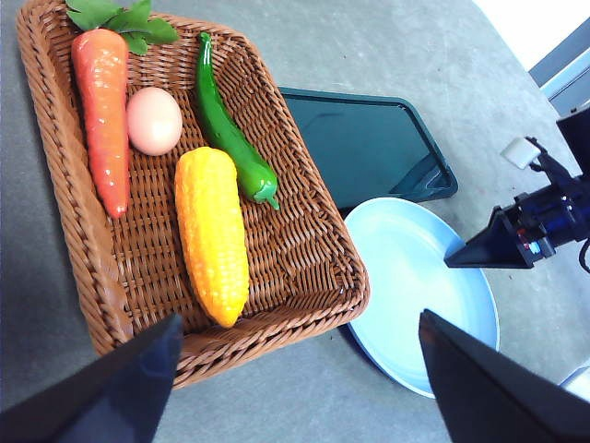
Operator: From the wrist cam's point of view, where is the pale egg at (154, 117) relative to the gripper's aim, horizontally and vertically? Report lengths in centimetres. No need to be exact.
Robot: left 11 cm / up 3 cm
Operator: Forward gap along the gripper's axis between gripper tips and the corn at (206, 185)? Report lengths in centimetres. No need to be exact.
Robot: 19 cm
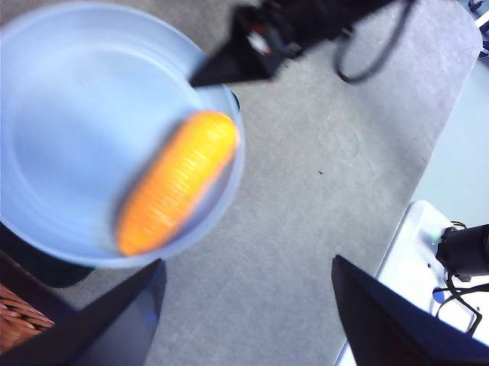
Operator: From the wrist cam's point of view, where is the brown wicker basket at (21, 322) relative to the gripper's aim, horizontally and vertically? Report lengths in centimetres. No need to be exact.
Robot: left 15 cm / down 10 cm
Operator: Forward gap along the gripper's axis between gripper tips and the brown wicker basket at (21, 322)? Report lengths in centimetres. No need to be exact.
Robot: 8 cm
